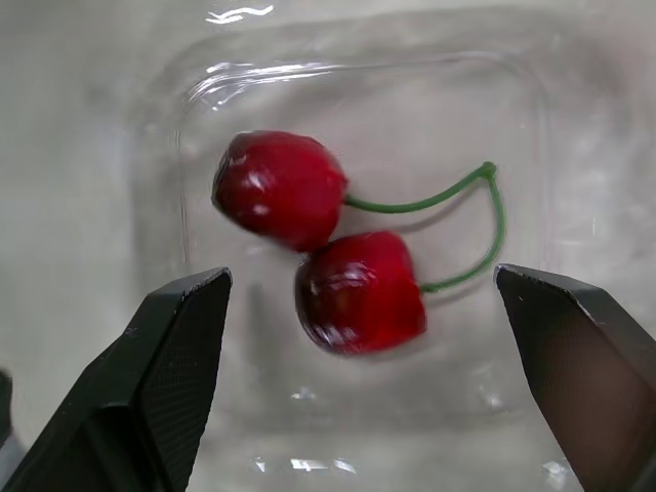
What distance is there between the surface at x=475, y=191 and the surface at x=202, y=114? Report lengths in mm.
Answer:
78 millimetres
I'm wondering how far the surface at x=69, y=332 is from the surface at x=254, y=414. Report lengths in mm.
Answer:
62 millimetres
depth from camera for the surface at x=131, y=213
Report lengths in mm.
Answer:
117 millimetres
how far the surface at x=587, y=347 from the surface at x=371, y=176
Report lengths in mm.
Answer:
65 millimetres
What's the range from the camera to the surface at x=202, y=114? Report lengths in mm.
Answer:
113 millimetres
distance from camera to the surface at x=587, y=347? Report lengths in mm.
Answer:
68 millimetres
